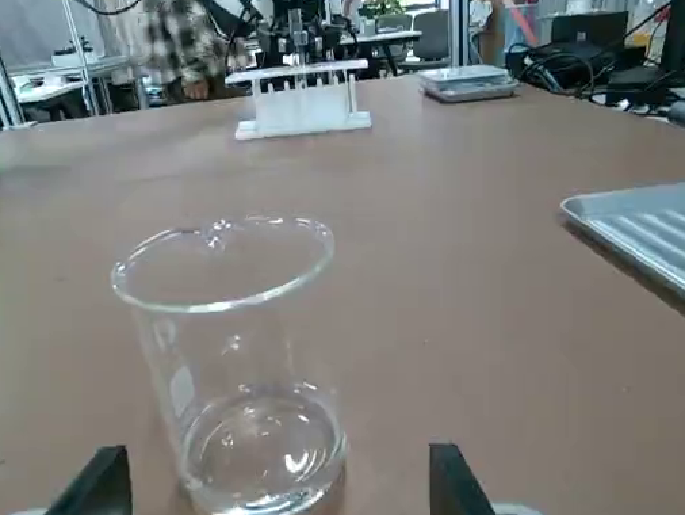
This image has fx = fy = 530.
in-plane offset from the tool axis to the tray @ (680, 231) ... 10.7 inches right; 2.1 inches up
forward end effector travel left to the tray @ (680, 231) ... 9.0 inches
